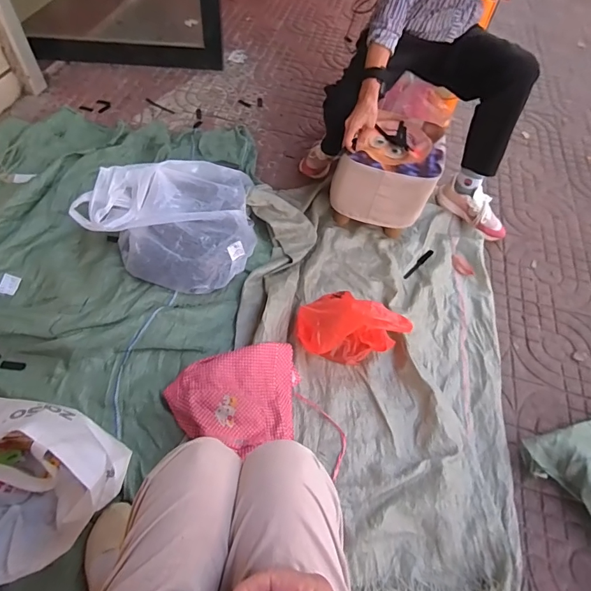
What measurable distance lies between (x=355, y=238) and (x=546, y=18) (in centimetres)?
178.1

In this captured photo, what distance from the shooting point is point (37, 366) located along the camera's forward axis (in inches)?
33.96

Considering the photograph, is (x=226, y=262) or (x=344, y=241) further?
(x=344, y=241)

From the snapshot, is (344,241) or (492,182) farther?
(492,182)

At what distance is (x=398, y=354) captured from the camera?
99.6cm

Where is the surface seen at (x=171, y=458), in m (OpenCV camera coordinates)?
(-0.147, 0.191, 0.479)

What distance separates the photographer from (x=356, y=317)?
872 millimetres

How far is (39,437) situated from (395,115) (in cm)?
109.3

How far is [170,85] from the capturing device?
1.47 metres

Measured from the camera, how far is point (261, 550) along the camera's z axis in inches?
16.17

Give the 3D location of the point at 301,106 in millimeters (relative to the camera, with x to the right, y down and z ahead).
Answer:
(18, -706, 1497)

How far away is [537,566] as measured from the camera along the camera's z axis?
2.683 ft

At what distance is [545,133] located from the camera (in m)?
1.52

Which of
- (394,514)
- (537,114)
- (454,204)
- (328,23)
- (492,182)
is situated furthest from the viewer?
(328,23)

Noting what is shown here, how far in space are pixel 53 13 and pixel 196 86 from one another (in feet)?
1.98

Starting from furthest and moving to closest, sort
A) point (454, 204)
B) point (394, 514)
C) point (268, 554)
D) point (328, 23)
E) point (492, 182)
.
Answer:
point (328, 23) → point (492, 182) → point (454, 204) → point (394, 514) → point (268, 554)

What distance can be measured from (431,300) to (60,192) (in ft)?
3.39

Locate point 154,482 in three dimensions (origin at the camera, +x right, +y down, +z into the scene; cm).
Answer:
(-16.3, 21.4, 46.6)

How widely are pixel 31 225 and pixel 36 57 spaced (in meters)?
0.78

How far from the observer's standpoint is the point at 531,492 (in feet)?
2.92

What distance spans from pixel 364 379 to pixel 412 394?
10.6 centimetres

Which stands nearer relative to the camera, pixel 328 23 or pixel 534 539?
pixel 534 539

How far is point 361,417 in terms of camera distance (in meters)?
0.92
